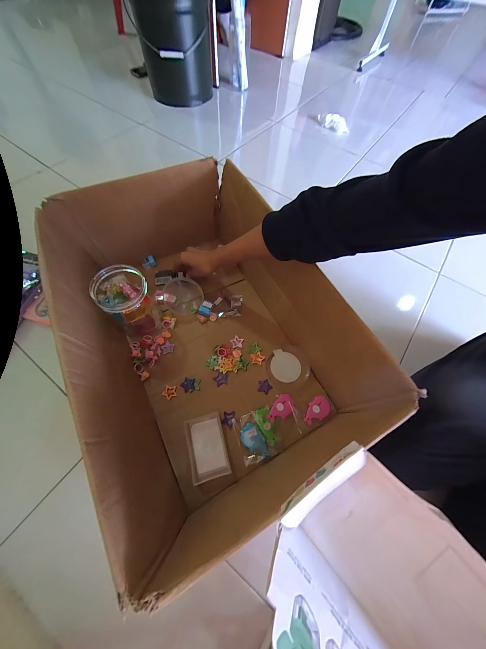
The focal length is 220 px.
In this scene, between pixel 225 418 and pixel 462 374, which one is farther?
pixel 225 418

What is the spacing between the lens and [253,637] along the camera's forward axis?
0.296 metres

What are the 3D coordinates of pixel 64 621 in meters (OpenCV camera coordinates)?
(-0.240, 0.399, 0.291)

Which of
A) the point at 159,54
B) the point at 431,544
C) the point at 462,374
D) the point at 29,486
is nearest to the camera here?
the point at 431,544

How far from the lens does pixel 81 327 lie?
0.329m

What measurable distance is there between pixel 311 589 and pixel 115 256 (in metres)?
0.601

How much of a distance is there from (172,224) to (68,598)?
67.6cm

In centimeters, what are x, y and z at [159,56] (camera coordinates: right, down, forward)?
(-30.6, -98.0, 79.6)

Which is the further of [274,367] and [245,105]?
[245,105]

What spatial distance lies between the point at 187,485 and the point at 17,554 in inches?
10.42

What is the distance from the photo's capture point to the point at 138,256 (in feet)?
1.789

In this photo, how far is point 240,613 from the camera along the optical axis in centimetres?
31.4

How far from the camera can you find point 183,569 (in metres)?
0.192

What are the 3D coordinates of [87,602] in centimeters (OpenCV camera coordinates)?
(-22.1, 39.5, 30.9)

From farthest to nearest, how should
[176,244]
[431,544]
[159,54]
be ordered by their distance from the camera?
[159,54], [176,244], [431,544]

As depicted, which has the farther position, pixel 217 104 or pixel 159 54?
pixel 217 104

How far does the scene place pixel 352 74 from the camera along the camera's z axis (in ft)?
3.951

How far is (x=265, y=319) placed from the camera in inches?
19.50

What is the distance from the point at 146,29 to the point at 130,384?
125.7cm

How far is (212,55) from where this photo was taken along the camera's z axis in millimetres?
914

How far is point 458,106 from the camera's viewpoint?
3.717 ft

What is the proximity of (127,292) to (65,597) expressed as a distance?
0.455 m

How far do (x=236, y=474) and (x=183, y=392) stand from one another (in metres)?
0.172
